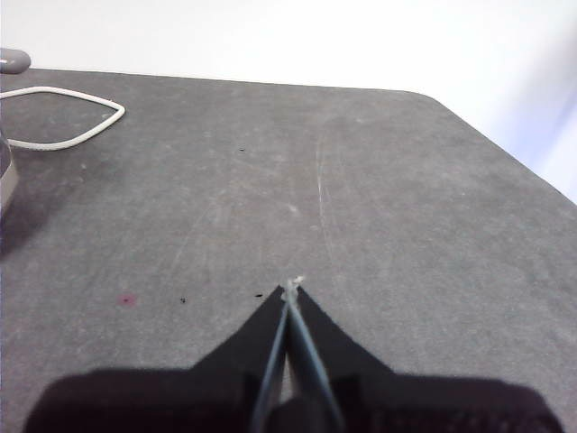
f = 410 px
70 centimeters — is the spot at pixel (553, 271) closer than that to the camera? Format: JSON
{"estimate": true}

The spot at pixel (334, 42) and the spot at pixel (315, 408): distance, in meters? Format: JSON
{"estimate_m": 0.713}

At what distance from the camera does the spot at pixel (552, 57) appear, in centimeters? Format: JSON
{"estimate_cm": 79.1}

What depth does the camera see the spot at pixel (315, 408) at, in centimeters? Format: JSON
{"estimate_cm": 8.4}

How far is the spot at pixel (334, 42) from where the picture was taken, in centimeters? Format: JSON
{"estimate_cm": 70.8}

